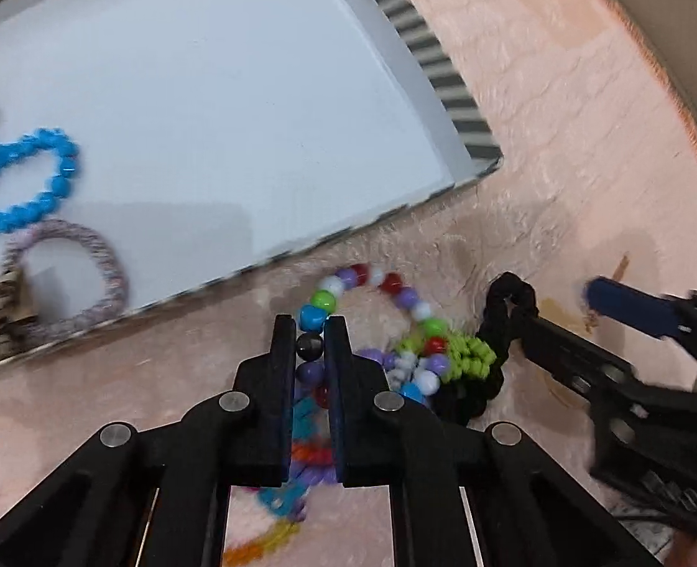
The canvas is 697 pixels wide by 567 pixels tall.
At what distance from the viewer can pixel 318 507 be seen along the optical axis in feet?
0.481

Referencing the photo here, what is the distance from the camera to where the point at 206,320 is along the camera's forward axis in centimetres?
14.6

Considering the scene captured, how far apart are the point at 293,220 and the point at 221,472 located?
4.47 inches

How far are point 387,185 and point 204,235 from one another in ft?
0.274

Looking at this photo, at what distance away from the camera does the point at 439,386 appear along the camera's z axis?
15.1cm

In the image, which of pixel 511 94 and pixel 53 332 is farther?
pixel 511 94

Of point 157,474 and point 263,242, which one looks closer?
point 157,474

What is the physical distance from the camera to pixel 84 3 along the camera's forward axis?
0.459ft

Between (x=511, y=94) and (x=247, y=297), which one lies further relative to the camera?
(x=511, y=94)

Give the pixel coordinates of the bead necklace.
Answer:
[377, 282]

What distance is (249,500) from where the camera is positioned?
0.140m

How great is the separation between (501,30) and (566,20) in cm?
10.2

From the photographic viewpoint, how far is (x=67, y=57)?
0.136 m

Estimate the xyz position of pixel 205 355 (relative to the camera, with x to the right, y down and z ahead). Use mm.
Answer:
(-56, 30, 144)

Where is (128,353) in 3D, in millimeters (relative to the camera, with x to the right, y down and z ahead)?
(-88, 31, 136)

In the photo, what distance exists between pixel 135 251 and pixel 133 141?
0.051 meters

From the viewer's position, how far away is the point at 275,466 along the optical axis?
0.068 metres

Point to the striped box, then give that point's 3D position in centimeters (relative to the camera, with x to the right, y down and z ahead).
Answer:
(411,18), at (3.4, -12.5, 15.0)

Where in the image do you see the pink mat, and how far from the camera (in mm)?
[561,80], 219 mm

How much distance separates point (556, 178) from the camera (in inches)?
7.94
